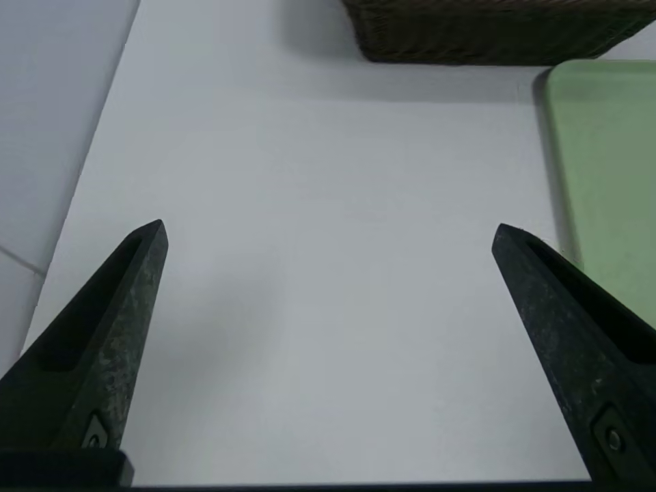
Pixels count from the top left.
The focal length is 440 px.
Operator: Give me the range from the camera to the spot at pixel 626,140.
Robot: Approx. 39.1 cm
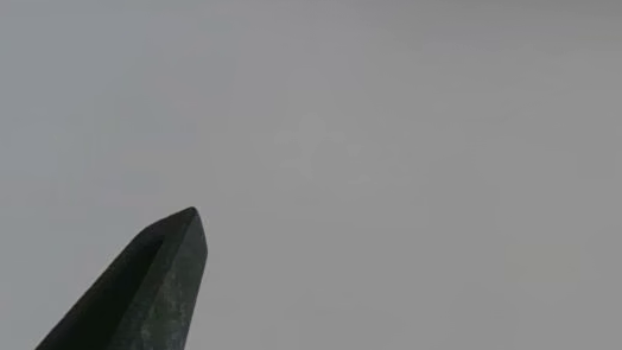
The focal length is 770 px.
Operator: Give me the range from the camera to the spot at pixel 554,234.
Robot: Approx. 25.0 cm
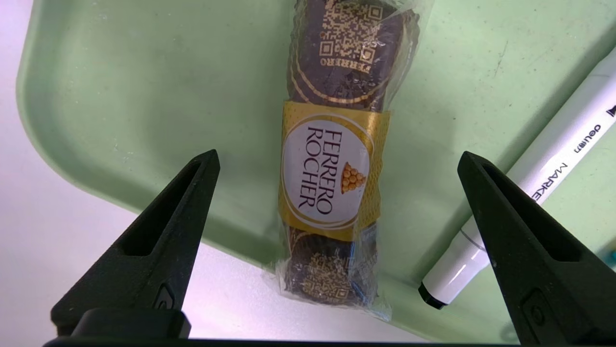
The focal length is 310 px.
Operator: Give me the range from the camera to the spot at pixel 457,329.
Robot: Approx. 16.7 cm
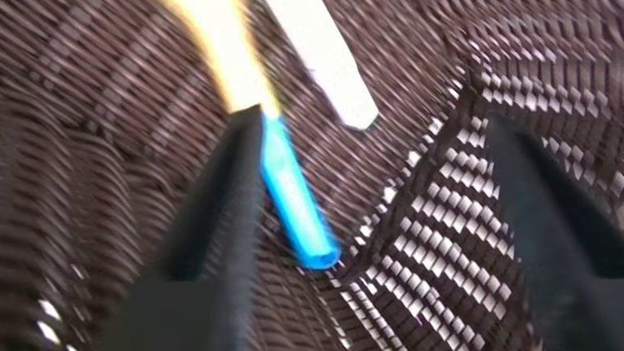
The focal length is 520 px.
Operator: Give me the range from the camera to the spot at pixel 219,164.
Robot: Approx. 11.4 cm
